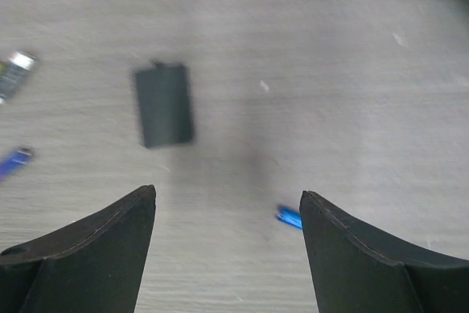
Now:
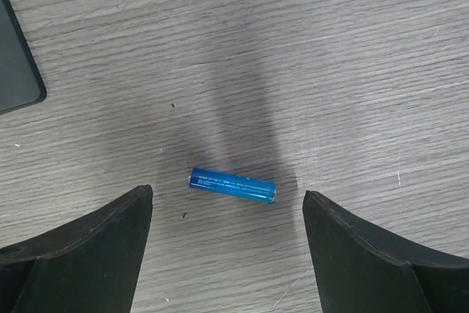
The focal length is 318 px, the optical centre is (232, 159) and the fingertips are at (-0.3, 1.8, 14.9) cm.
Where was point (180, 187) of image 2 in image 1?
[268, 218]
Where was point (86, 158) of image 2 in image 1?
[212, 187]
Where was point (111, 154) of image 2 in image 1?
[228, 187]
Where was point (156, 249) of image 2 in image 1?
[241, 259]
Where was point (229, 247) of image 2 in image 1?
[292, 268]
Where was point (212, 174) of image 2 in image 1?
[291, 211]
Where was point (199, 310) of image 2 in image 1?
[260, 312]
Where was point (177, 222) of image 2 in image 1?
[260, 243]
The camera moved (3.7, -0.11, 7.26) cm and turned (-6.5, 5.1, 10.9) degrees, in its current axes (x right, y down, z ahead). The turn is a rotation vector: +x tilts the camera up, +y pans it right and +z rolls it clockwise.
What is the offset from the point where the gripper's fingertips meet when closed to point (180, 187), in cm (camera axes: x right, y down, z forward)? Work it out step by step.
In image 1: (268, 218)
Lens distortion: small
With the camera's turn undone = (268, 218) rotated by (6.5, -5.1, -10.9) degrees = (246, 176)
Parallax in x = 246 - 180 = 66 px
Pixels from centre = 246 - 232 = 14 px
Depth = (focal length · move right - pixels from centre · move ahead) / parallax = (318 · 3.7 - 14 · 7.26) / 66 = (1176.6 - 101.64) / 66 = 1074.96 / 66 = 16.3 cm
Right of the camera = (x - centre x) · depth / focal length = (180 - 232) · 16.3 / 318 = -2.7 cm
Down from the camera = (y - centre y) · depth / focal length = (187 - 159) · 16.3 / 318 = 1.4 cm
Offset = (right, down, depth) - fingertips = (-2.7, 1.4, 16.3) - (-0.3, 1.8, 14.9) = (-2.4, -0.4, 1.4) cm
Would closing now pinch that exact spot? maybe
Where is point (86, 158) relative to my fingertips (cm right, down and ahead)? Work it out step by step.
In image 1: (212, 187)
Lens distortion: small
With the camera's turn undone = (212, 187) rotated by (6.5, -5.1, -10.9) degrees = (186, 157)
Parallax in x = 186 - 86 = 100 px
Pixels from centre = 186 - 232 = -46 px
Depth = (focal length · move right - pixels from centre · move ahead) / parallax = (318 · 3.7 - (-46) · 7.26) / 100 = (1176.6 - (-333.96)) / 100 = 1510.56 / 100 = 15.1 cm
Right of the camera = (x - centre x) · depth / focal length = (86 - 232) · 15.1 / 318 = -6.9 cm
Down from the camera = (y - centre y) · depth / focal length = (158 - 159) · 15.1 / 318 = 0.0 cm
Offset = (right, down, depth) - fingertips = (-6.9, 0.0, 15.1) - (-0.3, 1.8, 14.9) = (-6.6, -1.8, 0.2) cm
Would closing now pinch that exact spot? no
